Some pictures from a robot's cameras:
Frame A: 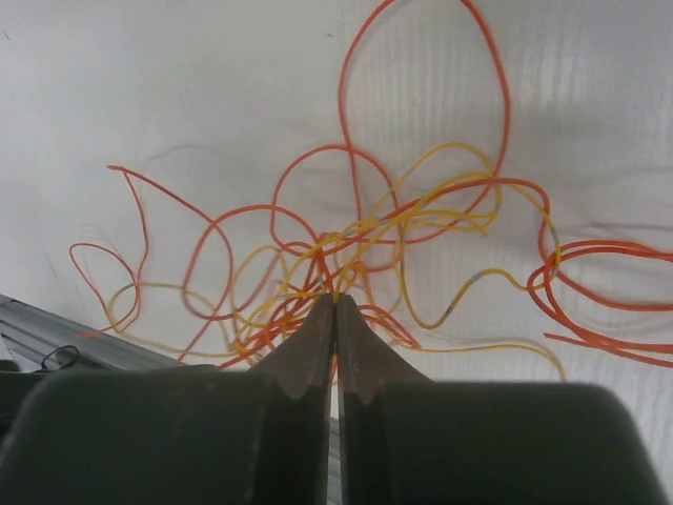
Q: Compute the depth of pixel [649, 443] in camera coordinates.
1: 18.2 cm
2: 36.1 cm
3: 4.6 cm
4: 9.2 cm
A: 1
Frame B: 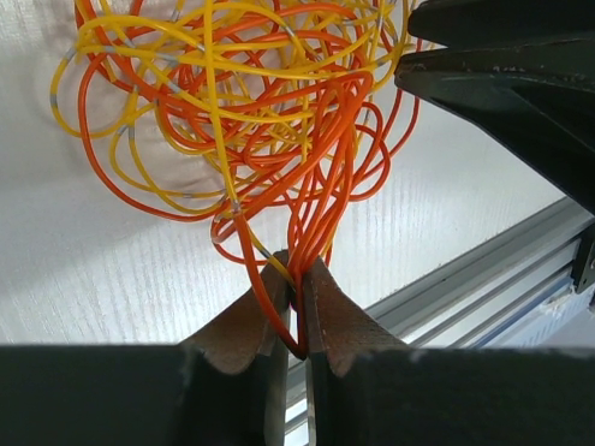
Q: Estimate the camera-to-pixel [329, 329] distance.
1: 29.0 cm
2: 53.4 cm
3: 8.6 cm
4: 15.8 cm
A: 3
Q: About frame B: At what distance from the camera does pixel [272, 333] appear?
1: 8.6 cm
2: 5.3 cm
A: 1
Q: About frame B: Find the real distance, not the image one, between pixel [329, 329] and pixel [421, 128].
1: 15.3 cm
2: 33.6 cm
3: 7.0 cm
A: 1
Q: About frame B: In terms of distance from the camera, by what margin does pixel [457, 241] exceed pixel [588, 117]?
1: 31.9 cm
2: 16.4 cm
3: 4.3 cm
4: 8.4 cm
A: 2
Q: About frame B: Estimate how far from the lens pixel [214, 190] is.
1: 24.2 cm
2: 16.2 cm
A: 2
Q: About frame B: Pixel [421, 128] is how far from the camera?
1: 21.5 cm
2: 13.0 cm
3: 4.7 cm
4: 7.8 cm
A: 1
